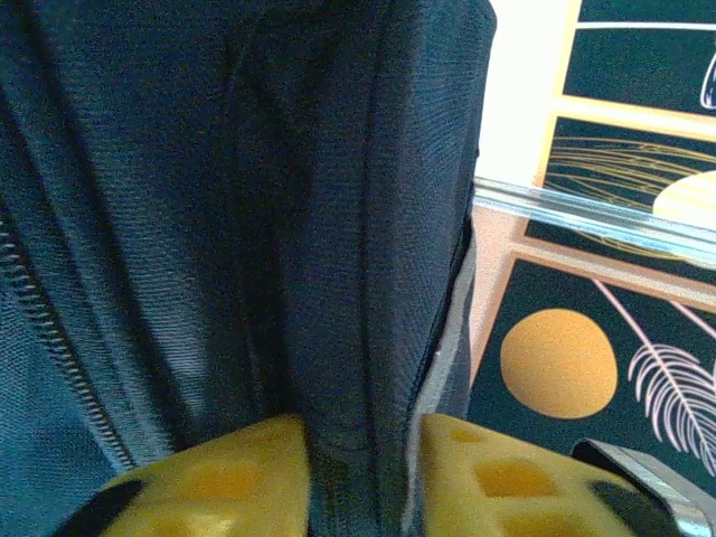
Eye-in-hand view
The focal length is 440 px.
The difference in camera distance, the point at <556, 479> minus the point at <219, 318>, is -2.9 cm.
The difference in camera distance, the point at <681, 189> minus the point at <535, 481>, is 54.9 cm.
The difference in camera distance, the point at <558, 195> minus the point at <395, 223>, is 68.1 cm.
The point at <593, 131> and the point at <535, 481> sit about 61.9 cm from each other.
